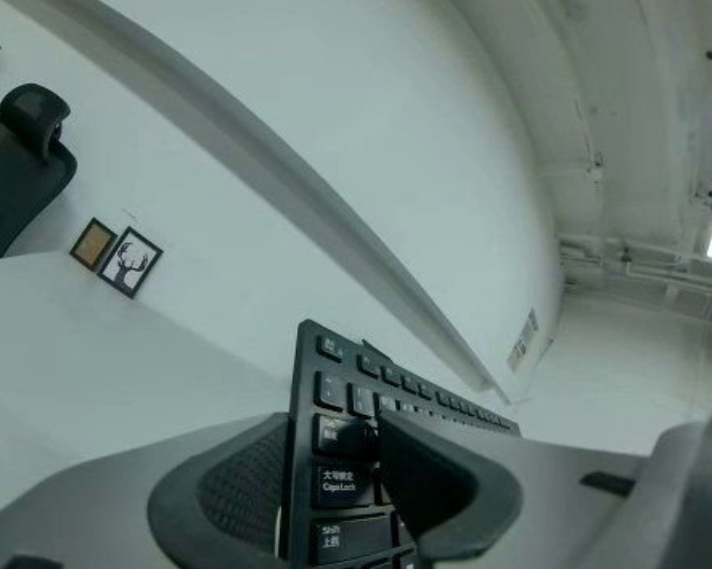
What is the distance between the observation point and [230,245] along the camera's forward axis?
0.776 meters

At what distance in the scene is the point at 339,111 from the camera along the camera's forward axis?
0.743 meters

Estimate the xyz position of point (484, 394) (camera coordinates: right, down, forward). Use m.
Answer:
(1.173, 0.971, 1.940)

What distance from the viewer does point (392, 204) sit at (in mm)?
920

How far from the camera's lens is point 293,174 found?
2.719ft

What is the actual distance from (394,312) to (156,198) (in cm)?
111.1

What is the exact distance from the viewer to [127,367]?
0.424m

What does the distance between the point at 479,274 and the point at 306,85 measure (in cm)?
122.4

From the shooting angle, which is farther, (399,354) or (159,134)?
(399,354)

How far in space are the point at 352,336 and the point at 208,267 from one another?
684 mm

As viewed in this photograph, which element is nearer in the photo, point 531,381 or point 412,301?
point 412,301

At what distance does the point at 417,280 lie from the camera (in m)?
1.050

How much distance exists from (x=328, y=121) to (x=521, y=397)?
9.227 ft

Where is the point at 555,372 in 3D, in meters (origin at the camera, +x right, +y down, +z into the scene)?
(2.048, 0.852, 2.026)

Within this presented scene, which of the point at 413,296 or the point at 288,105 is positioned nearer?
the point at 288,105

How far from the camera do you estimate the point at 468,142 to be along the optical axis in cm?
111.1

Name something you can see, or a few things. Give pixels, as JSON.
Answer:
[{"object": "keyboard", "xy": [346, 499]}]

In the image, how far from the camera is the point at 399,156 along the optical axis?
899 millimetres
